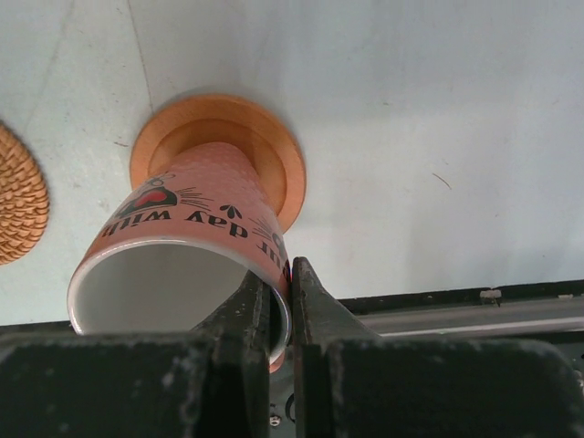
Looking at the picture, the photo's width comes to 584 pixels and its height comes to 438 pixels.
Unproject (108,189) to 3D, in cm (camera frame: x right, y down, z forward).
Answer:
(-9.8, -1.6, 20.7)

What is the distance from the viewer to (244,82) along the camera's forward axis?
18.3 centimetres

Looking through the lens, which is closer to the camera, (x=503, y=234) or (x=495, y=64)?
(x=495, y=64)

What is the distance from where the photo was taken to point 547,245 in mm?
240

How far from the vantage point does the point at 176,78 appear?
7.11 inches

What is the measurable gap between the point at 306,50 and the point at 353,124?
0.138 feet

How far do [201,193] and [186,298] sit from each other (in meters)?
0.053

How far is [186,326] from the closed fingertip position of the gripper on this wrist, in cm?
4.6

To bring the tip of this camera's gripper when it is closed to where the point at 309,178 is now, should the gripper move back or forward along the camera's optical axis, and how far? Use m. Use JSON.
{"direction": "forward", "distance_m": 0.060}

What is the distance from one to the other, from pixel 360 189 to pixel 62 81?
0.155 meters

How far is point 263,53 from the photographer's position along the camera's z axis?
0.177m

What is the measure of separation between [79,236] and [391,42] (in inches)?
7.61

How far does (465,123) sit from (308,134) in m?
0.079

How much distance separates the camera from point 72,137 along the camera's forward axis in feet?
0.630

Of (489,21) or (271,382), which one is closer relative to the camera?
(489,21)

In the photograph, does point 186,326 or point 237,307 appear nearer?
point 237,307

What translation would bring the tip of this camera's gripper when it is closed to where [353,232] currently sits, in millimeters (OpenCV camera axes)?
(39, -11, 78)

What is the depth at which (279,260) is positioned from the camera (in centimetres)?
12.6

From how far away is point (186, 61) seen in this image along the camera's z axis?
177 mm

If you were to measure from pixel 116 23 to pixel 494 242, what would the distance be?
23.1 cm

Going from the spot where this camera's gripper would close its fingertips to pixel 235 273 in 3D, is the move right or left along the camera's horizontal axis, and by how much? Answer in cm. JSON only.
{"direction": "left", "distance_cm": 2.0}

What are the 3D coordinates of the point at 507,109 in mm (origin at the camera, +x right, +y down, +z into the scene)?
(107, -54, 196)

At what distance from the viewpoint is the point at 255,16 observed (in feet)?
0.557

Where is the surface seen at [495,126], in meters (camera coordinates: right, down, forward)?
(0.103, -0.047, 0.200)

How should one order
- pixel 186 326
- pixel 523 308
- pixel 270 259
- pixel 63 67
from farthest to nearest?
pixel 523 308
pixel 63 67
pixel 186 326
pixel 270 259

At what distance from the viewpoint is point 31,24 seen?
166mm

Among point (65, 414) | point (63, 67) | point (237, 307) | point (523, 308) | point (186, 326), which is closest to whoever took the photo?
point (65, 414)
